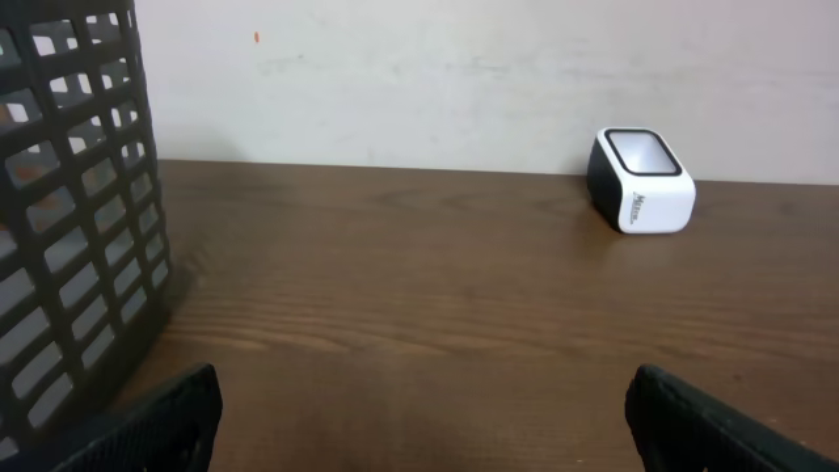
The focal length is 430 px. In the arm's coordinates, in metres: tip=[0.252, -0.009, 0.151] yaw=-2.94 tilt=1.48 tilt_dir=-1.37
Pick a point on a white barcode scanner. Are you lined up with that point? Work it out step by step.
White barcode scanner: at (643, 189)
Where the gripper would land if lowered straight down: below the image
Offset right in the image ≈ 0.244 m
Offset up in the image ≈ 0.357 m
Image right, in the arm's axes = (cos(yaw), sin(yaw)) = (cos(-2.94), sin(-2.94)) = (-0.980, -0.200)
Image up, in the arm's axes = (-sin(yaw), cos(yaw)) = (0.200, -0.980)
Move = offset right · image right + offset up · image up = 0.244 · (-0.980, -0.200) + 0.357 · (0.200, -0.980) = (-0.168, -0.399) m
Goal = tip + move = (0.252, -0.009) + (-0.168, -0.399) = (0.084, -0.408) m
Distance to move = √((-0.168)² + (-0.399)²) = 0.433 m
Lined up (within 0.02 m)? 0.433 ≥ 0.02, so no
